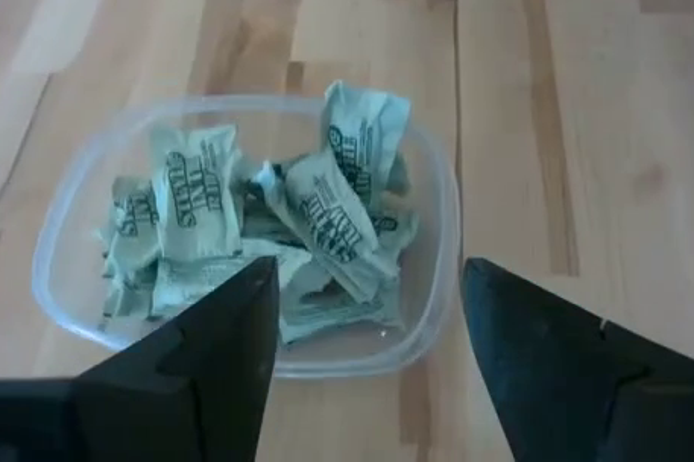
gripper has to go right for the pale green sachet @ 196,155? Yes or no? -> no
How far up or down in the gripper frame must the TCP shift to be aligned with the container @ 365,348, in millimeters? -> down: 63 mm
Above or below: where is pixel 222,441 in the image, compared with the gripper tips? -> below
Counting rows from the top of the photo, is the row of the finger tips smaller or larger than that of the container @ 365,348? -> smaller
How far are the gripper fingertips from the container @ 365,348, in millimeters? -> 86 mm
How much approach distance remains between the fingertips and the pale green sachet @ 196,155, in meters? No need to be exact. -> 0.08 m
